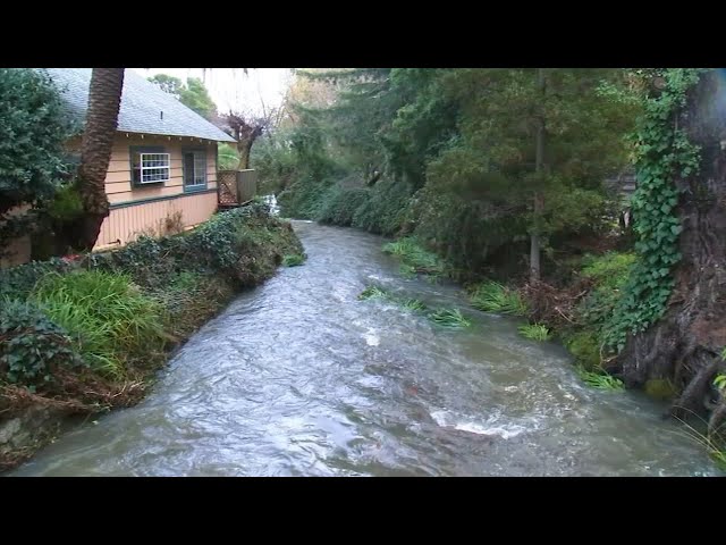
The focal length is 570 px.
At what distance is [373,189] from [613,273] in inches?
672

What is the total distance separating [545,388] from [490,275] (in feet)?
19.6

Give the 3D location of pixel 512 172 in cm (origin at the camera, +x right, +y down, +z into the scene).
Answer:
(303, -204, 1157)

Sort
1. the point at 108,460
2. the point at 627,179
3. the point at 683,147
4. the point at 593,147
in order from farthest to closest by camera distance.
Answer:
the point at 627,179 > the point at 593,147 > the point at 683,147 > the point at 108,460

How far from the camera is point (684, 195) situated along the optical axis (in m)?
6.85

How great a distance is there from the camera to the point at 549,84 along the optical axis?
10.3 m

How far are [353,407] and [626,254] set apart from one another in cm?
629

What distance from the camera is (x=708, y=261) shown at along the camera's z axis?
6633 mm

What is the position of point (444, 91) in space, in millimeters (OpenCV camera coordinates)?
(1617, -3606, 11336)

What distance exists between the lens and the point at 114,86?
9461mm

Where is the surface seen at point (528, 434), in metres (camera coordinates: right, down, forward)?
(1.77, 1.74, 6.11)

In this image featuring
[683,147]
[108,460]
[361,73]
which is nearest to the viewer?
[108,460]

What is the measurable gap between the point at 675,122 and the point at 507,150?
406 cm

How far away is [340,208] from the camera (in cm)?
2658

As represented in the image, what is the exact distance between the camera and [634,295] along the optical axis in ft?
24.7

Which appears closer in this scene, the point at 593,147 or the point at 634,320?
the point at 634,320

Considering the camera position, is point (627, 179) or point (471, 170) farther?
point (627, 179)

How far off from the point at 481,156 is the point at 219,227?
591 centimetres

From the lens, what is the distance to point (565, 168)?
35.4 feet

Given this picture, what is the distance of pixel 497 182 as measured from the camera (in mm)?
11234

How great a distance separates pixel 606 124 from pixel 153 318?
8.31 meters

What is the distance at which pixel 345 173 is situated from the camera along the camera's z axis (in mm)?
30312
